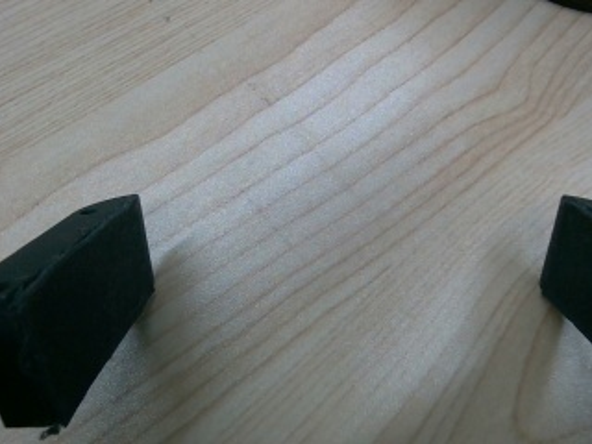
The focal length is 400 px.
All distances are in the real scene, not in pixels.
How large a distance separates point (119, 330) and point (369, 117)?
0.268 ft

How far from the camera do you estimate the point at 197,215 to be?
0.340 feet

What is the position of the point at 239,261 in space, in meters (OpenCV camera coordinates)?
(-0.013, 0.010, 0.099)

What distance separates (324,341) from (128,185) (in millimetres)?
64

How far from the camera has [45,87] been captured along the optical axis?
0.121 metres

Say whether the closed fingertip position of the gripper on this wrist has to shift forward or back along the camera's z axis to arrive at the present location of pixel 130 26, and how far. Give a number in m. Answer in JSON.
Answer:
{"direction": "forward", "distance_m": 0.018}

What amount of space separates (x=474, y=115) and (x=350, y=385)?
0.266 ft

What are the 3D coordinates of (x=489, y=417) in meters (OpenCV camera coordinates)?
(0.042, 0.042, 0.083)

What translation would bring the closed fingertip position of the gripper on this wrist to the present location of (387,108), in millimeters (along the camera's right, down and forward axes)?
(10, -35, 3)

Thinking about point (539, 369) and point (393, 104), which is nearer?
point (539, 369)

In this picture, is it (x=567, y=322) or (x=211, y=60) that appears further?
(x=211, y=60)

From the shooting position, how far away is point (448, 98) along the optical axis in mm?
114

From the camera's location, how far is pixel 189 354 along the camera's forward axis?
0.299ft

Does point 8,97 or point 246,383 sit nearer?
point 246,383

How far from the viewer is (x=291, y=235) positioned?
0.101 metres

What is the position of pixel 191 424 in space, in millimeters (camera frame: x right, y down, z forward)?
(-22, 43, 86)

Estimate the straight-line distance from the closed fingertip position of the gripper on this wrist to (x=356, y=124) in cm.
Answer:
2.9

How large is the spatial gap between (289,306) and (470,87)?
82 millimetres

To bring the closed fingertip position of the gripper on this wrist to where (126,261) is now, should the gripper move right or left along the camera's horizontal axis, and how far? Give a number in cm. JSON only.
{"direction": "left", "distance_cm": 4.8}

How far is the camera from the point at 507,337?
0.293 ft

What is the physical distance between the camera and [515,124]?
11.0 cm

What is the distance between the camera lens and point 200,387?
8.8 centimetres

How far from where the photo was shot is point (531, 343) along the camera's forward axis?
89mm

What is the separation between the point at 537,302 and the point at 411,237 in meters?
0.033
